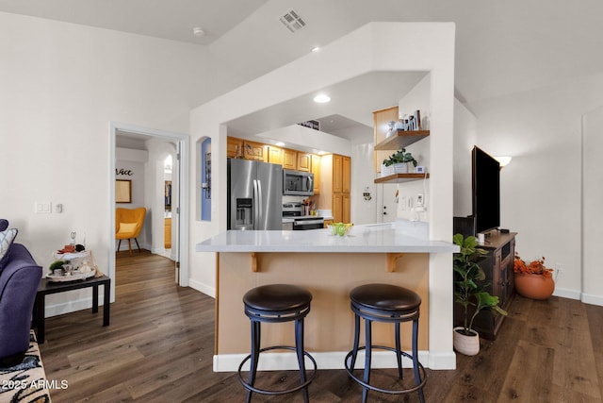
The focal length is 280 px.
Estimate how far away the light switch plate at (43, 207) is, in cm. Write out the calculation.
Endpoints: (34, 207), (52, 207)
True span ≈ 18.8 cm
Span in pixels = 52 - 34 = 18 px
Depth = focal length × true span / span in pixels = 280 × 18.8 / 18 = 292.4 cm
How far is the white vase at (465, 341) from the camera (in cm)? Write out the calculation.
Endpoints: (465, 328), (465, 355)
True span ≈ 21.2 cm
Span in pixels = 355 - 328 = 27 px
Depth = focal length × true span / span in pixels = 280 × 21.2 / 27 = 219.9 cm
